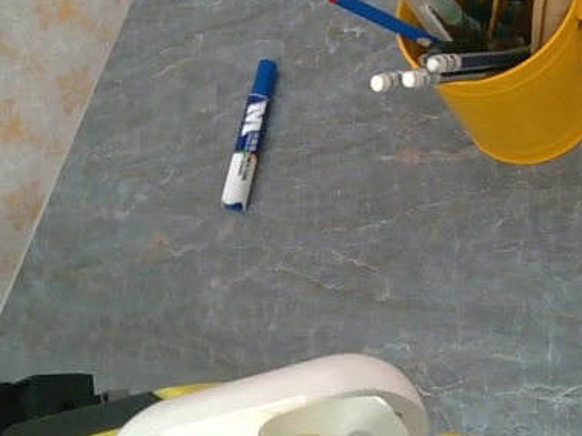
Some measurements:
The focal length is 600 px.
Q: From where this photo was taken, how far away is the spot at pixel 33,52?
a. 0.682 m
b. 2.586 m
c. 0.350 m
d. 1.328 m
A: a. 0.682 m
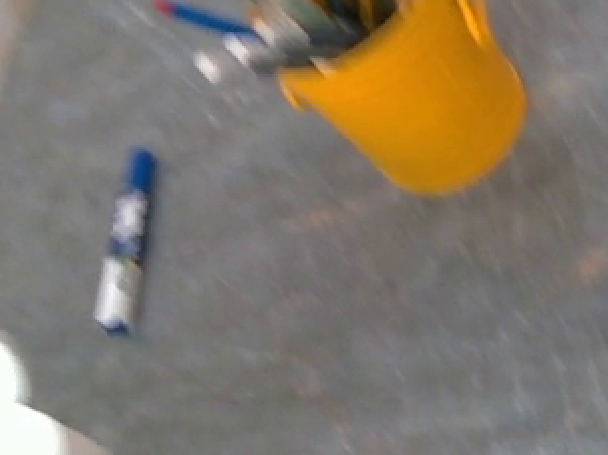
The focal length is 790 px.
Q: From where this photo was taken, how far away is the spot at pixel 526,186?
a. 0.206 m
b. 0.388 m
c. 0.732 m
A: b. 0.388 m
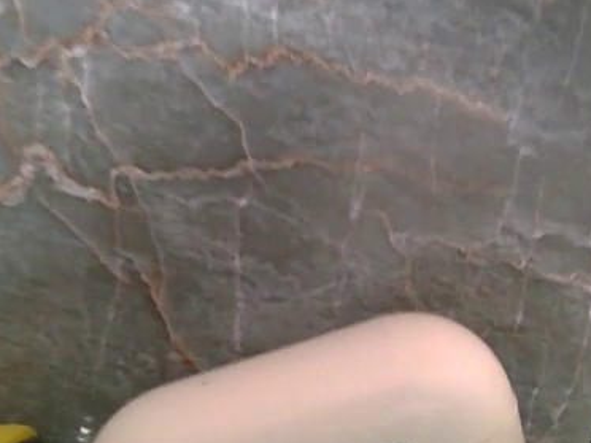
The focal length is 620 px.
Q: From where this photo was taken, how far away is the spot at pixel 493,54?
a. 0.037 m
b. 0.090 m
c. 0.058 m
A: b. 0.090 m
